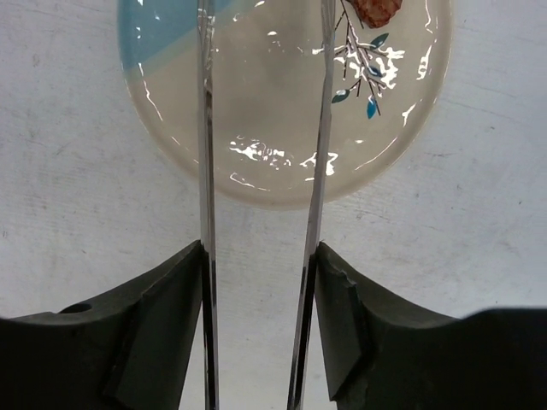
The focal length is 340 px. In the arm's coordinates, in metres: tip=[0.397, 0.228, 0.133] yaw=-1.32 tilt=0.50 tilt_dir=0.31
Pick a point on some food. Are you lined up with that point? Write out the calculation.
Food: pixel (374, 13)
Spot straight below the gripper: (270, 177)
Gap right in the picture ≈ 0.062 m
Gap up in the picture ≈ 0.107 m
Picture right, in the arm's axes = (cos(yaw), sin(yaw)) = (cos(-1.32), sin(-1.32)) = (0.248, -0.969)
Picture up, in the arm's axes = (-sin(yaw), cos(yaw)) = (0.969, 0.248)
Move = gap right · picture right + gap up · picture up = 0.062 · (0.248, -0.969) + 0.107 · (0.969, 0.248) = (0.119, -0.034) m
Goal = tip + move = (0.397, 0.228) + (0.119, -0.034) = (0.516, 0.194) m
Distance to move = √(0.119² + (-0.034)²) = 0.124 m
Lined up (within 0.02 m)? 0.124 ≥ 0.02, so no
